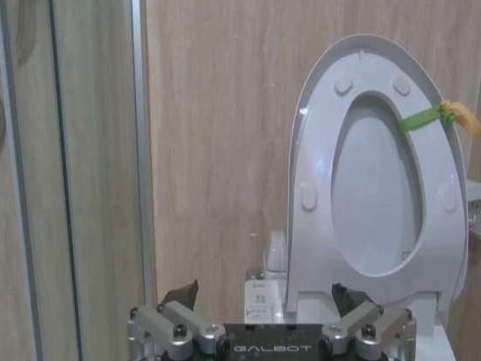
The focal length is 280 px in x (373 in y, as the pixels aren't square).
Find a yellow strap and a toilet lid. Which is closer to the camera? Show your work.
Yellow strap: at (464, 116), depth ≈ 58.1 cm
Toilet lid: at (378, 223), depth ≈ 65.9 cm
Depths: 58.1 < 65.9
Closer to the camera: yellow strap
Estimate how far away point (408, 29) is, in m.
0.876
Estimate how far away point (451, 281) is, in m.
0.607
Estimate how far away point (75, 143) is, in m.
0.592
